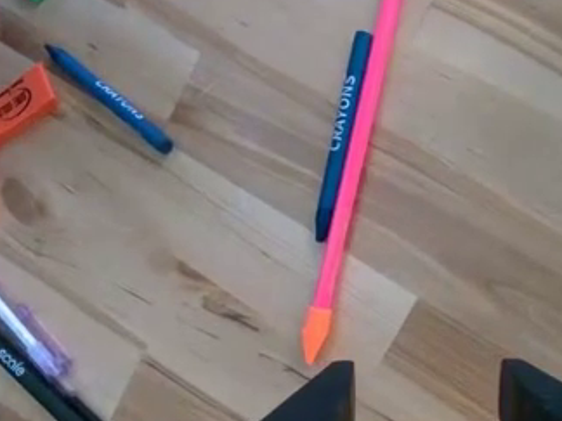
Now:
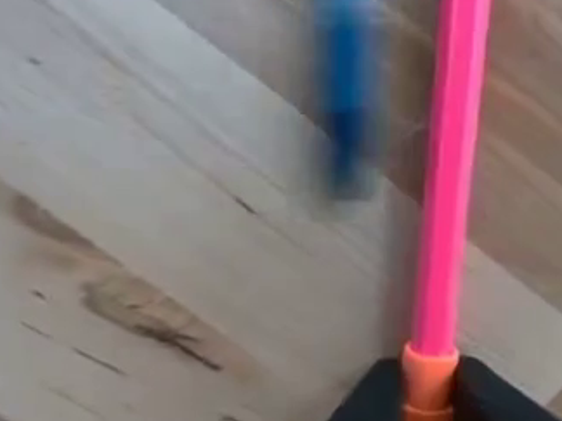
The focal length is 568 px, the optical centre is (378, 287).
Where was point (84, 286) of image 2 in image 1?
[203, 298]
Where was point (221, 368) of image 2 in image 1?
[258, 329]
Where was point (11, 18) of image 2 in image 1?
[183, 198]
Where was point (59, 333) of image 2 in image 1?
[192, 321]
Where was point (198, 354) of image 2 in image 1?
[248, 323]
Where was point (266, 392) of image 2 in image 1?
[277, 339]
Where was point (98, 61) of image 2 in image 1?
[211, 208]
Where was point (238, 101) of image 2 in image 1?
[260, 214]
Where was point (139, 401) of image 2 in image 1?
[223, 351]
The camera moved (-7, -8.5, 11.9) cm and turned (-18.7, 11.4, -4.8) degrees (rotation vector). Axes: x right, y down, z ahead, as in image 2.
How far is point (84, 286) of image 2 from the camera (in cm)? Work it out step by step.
Match in image 1: (203, 298)
Lens distortion: small
Corrected for the turn = (203, 298) rotated by (18.7, -11.4, 4.8) degrees = (62, 76)
Disparity in y = 76 - 286 = -210 px
Pixels from centre = 76 - 287 = -211 px
Depth = (focal length * move down - pixels from centre * move ahead) / disparity = (568 * (-8.5) - (-211) * 11.9) / (-210) = (-4828 - (-2510.9)) / (-210) = -2317.1 / (-210) = 11.0 cm
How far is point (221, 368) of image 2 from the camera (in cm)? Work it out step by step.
Match in image 1: (258, 329)
Lens distortion: small
Corrected for the turn = (258, 329) rotated by (18.7, -11.4, 4.8) degrees = (130, 120)
Disparity in y = 120 - 368 = -248 px
Pixels from centre = 120 - 287 = -167 px
Depth = (focal length * move down - pixels from centre * move ahead) / disparity = (568 * (-8.5) - (-167) * 11.9) / (-248) = (-4828 - (-1987.3)) / (-248) = -2840.7 / (-248) = 11.5 cm
